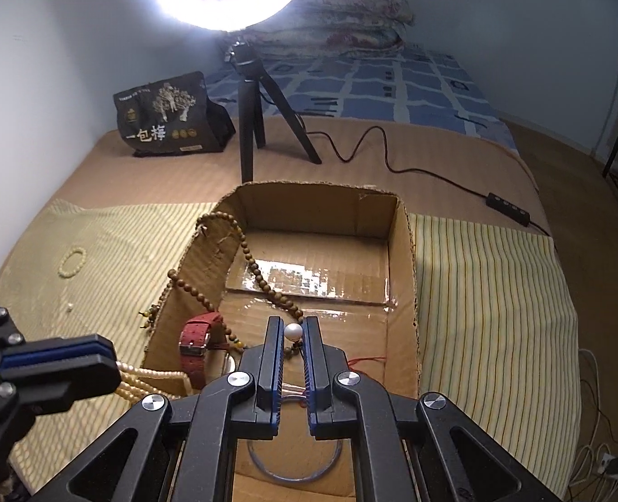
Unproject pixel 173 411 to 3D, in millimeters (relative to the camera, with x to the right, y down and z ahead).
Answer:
(-37, 44, 60)

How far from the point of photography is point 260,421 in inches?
2.55

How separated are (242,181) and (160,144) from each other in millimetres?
231

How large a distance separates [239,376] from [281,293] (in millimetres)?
173

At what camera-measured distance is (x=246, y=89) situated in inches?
11.27

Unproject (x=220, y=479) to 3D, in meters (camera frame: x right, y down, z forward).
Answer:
(-0.018, 0.049, 0.042)

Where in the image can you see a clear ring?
(289, 480)

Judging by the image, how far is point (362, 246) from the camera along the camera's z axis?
277 mm

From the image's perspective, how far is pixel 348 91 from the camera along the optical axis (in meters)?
0.608

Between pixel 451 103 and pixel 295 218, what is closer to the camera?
pixel 295 218

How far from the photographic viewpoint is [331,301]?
0.798ft

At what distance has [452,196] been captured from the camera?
12.88 inches

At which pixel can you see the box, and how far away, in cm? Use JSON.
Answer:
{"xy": [316, 210], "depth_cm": 27.2}

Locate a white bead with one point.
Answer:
(292, 333)

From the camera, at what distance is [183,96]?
37.0 cm

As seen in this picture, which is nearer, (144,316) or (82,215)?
(144,316)

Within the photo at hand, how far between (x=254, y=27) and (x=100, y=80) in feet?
2.013

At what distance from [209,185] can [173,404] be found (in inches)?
14.27

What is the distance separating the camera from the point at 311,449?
16.6 cm

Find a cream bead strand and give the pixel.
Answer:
(154, 373)

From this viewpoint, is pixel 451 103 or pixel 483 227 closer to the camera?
pixel 483 227
